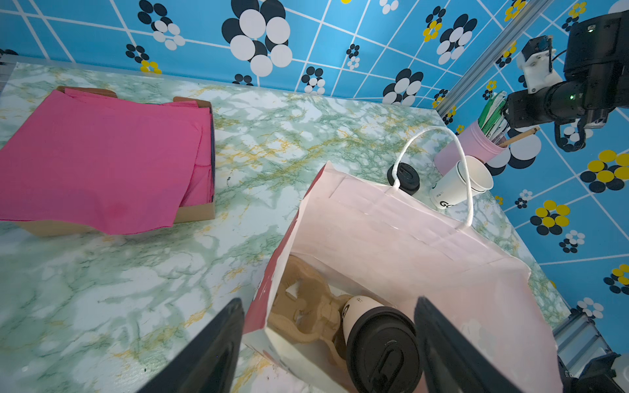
Query: Please find the distance between the black lid at (383, 351) and the gripper's fingertips. Answer in millimetres.
Result: Distance is 196 millimetres.
Query: How far is the brown cup carrier at (304, 318) beyond where the jaws currently end, along the gripper axis (millimetres)?
Result: 145 millimetres more.
Query: How much more forward travel do the fingers need to be level with the bag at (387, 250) (millimetres)?
Result: 138 millimetres ahead.
Query: Looking at this frame, should the TCP go left to align with the bag? Return a boolean.
Result: false
